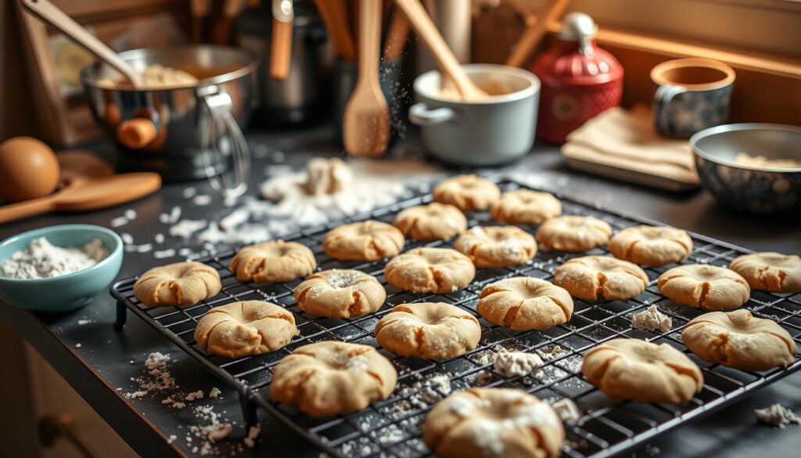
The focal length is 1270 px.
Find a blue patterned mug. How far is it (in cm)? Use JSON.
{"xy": [691, 95], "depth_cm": 137.4}
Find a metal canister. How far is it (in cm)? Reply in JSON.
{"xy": [576, 80], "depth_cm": 144.9}
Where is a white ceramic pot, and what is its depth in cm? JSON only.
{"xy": [479, 120], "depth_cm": 139.5}
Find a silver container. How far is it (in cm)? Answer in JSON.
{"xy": [181, 113], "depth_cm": 137.4}
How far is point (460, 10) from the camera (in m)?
1.50
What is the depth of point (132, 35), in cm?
154.0
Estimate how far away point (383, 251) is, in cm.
119.7
